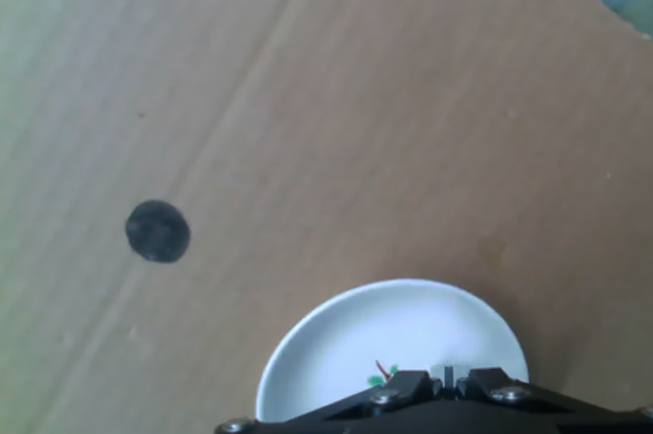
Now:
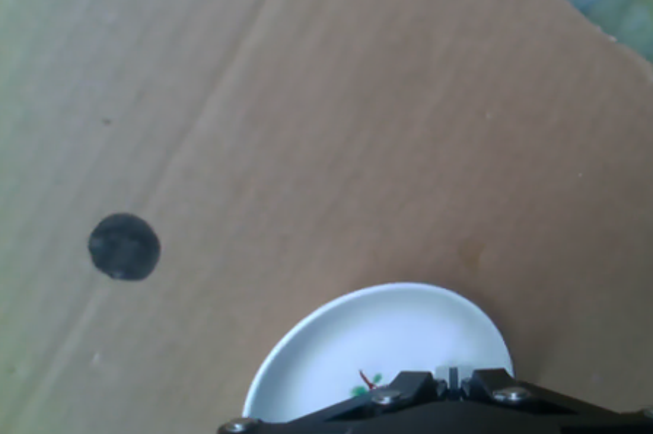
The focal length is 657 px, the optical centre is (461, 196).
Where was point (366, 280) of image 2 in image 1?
[385, 273]
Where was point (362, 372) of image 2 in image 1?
[378, 362]
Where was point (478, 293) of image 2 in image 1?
[499, 292]
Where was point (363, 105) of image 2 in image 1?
[383, 103]
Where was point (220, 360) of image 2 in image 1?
[244, 342]
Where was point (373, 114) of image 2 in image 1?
[393, 111]
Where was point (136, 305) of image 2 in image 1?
[167, 286]
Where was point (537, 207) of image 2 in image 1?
[561, 208]
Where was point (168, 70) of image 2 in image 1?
[197, 67]
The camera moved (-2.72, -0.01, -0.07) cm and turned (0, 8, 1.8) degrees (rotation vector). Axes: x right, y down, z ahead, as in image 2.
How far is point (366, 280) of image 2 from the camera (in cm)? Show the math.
In image 1: (385, 273)
Lens distortion: small
With the camera's turn undone = (385, 273) rotated by (0, -8, -1.8) degrees = (292, 279)
Shift in x = 292 − 366 = -74 px
Pixels from centre = 292 − 461 = -169 px
Depth = (focal length × move right − pixels from centre × move ahead) ÷ shift = (657 × (-2.72) − (-169) × (-0.07)) ÷ (-74) = (-1787.04 − 11.83) ÷ (-74) = -1798.87 ÷ (-74) = 24.3 cm
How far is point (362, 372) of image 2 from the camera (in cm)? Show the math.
In image 1: (378, 362)
Lens distortion: small
With the camera's turn undone = (378, 362) rotated by (0, -8, -1.8) degrees = (288, 371)
Shift in x = 288 − 362 = -74 px
Pixels from centre = 288 − 461 = -173 px
Depth = (focal length × move right − pixels from centre × move ahead) ÷ shift = (657 × (-2.72) − (-173) × (-0.07)) ÷ (-74) = (-1787.04 − 12.11) ÷ (-74) = -1799.15 ÷ (-74) = 24.3 cm
